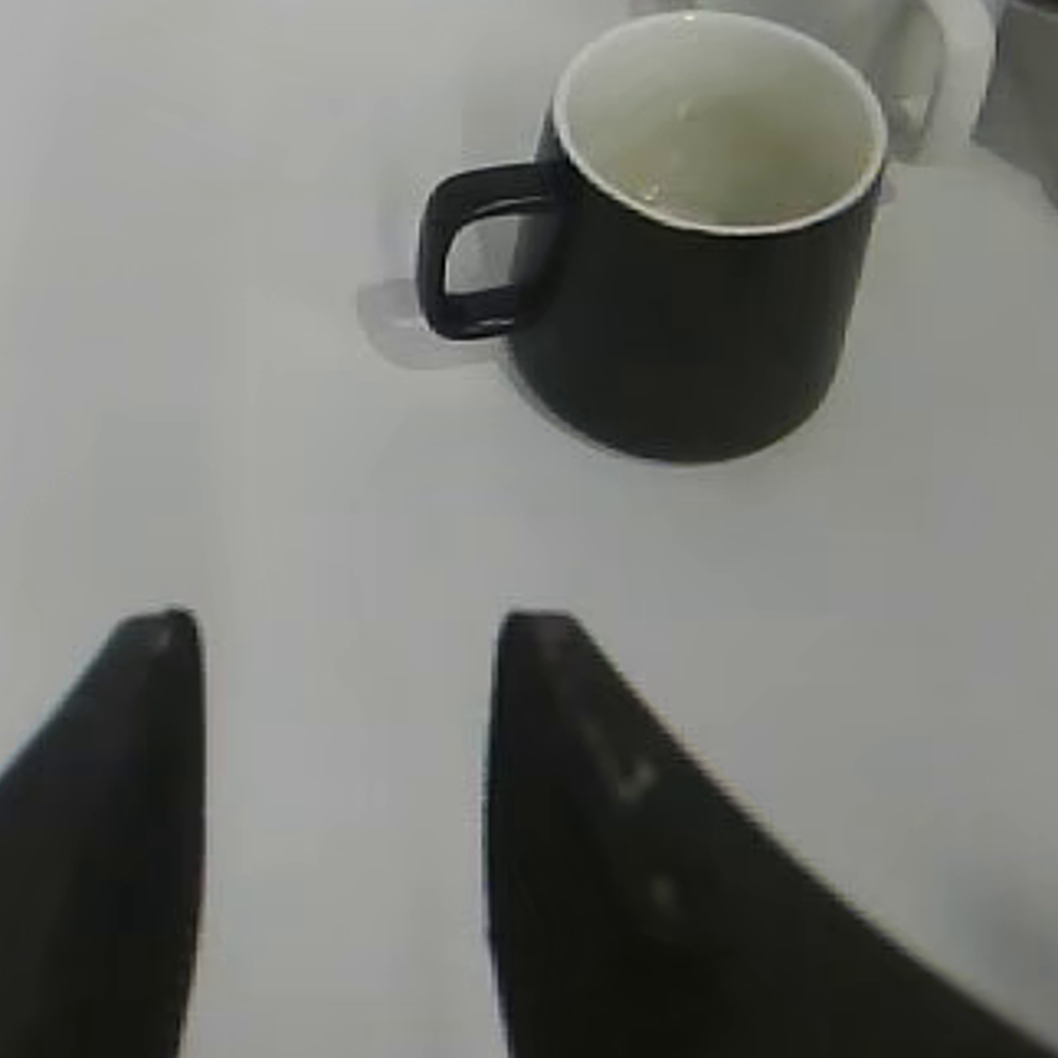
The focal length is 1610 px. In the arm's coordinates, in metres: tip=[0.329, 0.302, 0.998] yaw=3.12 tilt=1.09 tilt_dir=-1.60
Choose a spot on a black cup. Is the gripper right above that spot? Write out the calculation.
Black cup: at (705, 237)
Where the gripper would land: below the image
Offset right in the image ~ 0.089 m
Offset up in the image ~ 0.205 m
Image right, in the arm's axes = (cos(yaw), sin(yaw)) = (cos(3.12), sin(3.12)) = (-1.000, 0.022)
Image up, in the arm's axes = (-sin(yaw), cos(yaw)) = (-0.022, -1.000)
Move = offset right * image right + offset up * image up = 0.089 * (-1.000, 0.022) + 0.205 * (-0.022, -1.000) = (-0.094, -0.203) m
Goal = tip + move = (0.329, 0.302) + (-0.094, -0.203) = (0.235, 0.099) m
Length of the move = sqrt((-0.094)**2 + (-0.203)**2) = 0.224 m
Lined up (within 0.02 m)? 0.224 >= 0.02, so no
